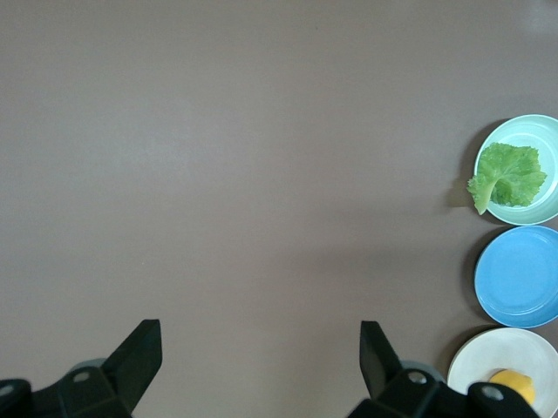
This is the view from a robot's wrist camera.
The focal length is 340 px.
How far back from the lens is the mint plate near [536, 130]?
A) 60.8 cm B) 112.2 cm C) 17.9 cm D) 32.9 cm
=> A
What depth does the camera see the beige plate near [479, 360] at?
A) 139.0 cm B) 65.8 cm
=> B
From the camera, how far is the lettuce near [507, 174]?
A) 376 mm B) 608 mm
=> B
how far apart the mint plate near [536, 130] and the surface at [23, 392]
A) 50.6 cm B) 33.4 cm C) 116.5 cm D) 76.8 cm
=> D
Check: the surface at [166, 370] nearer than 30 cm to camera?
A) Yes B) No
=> B
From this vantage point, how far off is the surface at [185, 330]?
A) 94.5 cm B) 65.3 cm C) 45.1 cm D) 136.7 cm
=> B
